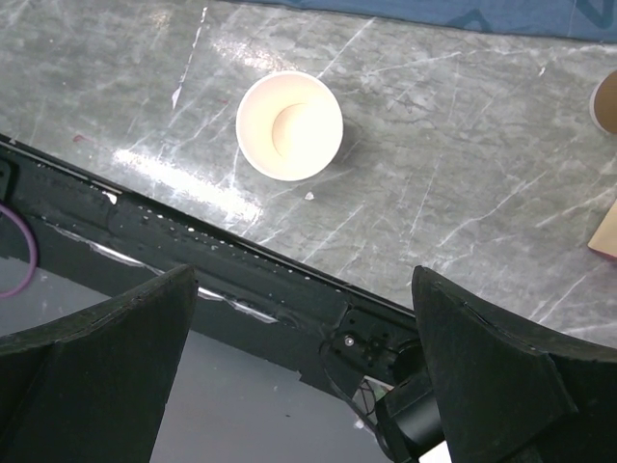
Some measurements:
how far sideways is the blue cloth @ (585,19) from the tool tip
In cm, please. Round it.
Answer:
right 26 centimetres
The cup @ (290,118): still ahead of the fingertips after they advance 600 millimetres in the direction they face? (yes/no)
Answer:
no
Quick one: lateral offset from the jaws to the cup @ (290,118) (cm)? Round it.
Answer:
left 2 centimetres
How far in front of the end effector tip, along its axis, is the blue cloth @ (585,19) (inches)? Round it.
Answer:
12 inches
